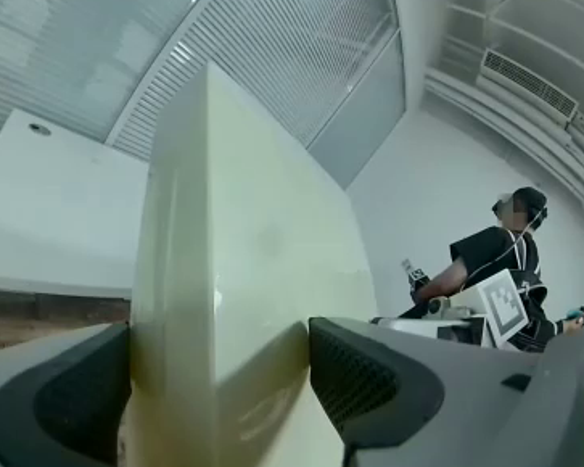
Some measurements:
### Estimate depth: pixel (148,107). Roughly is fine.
approx. 640 mm

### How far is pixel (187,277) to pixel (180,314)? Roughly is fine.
approx. 12 mm

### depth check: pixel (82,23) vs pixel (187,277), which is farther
pixel (82,23)

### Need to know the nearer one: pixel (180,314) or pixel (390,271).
pixel (180,314)

